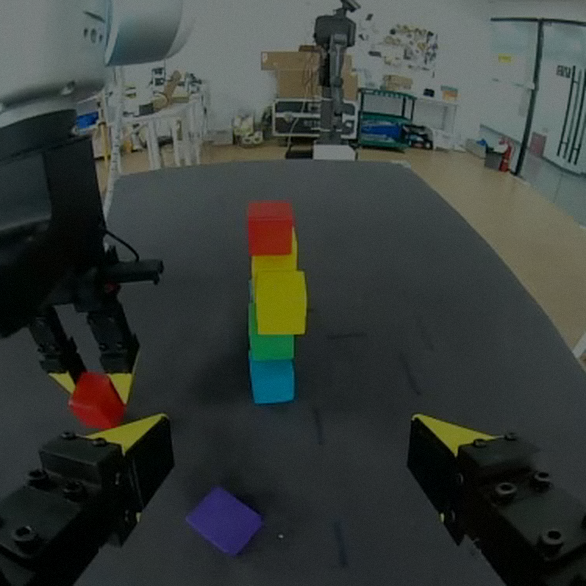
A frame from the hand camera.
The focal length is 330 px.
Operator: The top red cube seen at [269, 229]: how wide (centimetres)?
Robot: Somewhere near 3.1 cm.
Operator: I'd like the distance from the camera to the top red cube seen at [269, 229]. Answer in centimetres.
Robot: 21.7 cm or so.
